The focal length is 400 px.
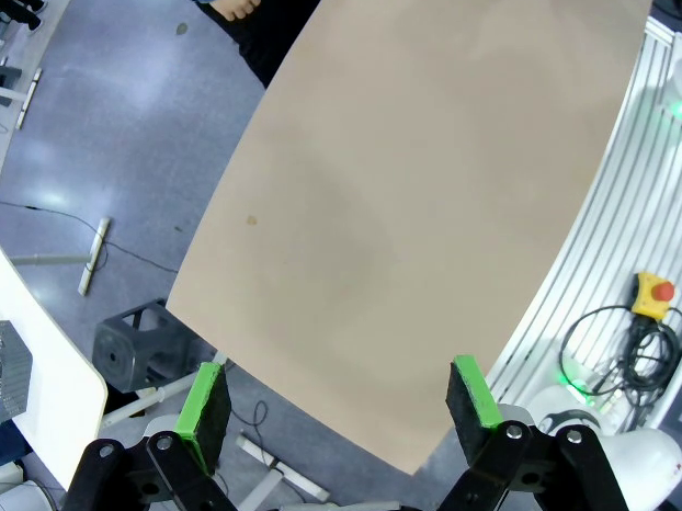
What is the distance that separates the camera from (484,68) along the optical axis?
60.5cm

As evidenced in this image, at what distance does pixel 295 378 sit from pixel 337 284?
0.636 feet

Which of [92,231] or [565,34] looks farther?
[92,231]

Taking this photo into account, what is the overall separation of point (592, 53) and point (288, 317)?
2.436ft

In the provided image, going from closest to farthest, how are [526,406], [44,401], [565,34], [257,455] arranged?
[565,34] < [526,406] < [44,401] < [257,455]

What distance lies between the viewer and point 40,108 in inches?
85.59

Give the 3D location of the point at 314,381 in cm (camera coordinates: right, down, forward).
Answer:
(-4.8, 22.7, 69.4)

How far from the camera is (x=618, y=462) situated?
0.336 m

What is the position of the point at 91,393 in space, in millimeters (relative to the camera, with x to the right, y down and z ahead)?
(-664, 364, 869)

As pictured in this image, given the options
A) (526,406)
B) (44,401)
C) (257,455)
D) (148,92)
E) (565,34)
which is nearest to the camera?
(565,34)

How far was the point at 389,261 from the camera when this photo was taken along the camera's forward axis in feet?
2.153

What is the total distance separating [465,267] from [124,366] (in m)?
1.414

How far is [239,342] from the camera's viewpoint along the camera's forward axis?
0.734m

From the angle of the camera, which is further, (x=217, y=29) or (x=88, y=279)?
(x=88, y=279)

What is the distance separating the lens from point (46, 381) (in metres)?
0.933

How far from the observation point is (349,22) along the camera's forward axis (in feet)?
2.187

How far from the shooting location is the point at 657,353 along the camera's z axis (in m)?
0.638

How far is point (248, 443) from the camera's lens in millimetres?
1669

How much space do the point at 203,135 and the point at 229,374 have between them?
1.131m

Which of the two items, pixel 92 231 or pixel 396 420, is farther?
pixel 92 231

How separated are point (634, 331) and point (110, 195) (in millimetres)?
2328

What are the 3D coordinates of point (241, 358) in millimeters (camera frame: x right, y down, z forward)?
(-191, 197, 733)

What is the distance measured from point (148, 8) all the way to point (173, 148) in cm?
103.3
